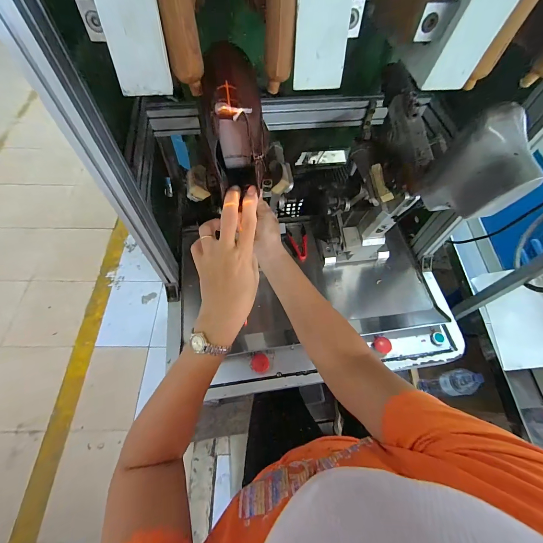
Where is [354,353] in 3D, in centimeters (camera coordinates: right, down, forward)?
(12.0, 11.8, 40.0)

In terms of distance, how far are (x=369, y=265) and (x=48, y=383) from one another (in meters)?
1.71

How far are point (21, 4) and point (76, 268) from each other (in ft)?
6.20

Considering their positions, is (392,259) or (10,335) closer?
(392,259)

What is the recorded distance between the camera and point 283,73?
0.26 meters

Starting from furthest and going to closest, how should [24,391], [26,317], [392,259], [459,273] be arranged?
[26,317]
[24,391]
[459,273]
[392,259]

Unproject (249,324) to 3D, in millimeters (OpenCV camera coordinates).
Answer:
(-80, 191, 991)

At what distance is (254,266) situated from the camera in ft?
1.14

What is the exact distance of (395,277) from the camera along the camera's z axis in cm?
75.3

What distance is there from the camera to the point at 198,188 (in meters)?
0.45

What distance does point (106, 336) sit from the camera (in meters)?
1.53

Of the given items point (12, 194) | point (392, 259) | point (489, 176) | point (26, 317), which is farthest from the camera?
point (12, 194)

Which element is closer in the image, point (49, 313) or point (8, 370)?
point (8, 370)

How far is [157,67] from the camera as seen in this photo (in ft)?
0.78

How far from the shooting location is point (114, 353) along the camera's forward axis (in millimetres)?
1504

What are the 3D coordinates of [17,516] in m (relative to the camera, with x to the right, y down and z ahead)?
(-1.069, 1.029, 1.167)

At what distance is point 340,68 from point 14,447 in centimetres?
188.0

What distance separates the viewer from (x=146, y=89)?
252 mm

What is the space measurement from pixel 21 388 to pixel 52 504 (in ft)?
1.84

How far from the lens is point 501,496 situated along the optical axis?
8.06 inches

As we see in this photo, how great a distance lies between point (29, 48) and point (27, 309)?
1.83 metres

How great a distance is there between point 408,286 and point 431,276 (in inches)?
2.43

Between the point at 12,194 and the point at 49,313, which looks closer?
the point at 49,313
